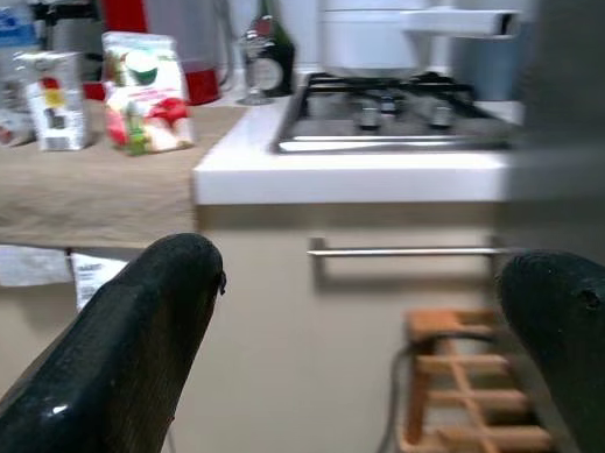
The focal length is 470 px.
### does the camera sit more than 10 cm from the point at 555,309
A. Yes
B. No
B.

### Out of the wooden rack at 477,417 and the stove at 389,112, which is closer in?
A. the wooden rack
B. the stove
A.

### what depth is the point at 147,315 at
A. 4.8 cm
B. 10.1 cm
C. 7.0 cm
C.

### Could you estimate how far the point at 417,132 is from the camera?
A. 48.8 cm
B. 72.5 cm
A.

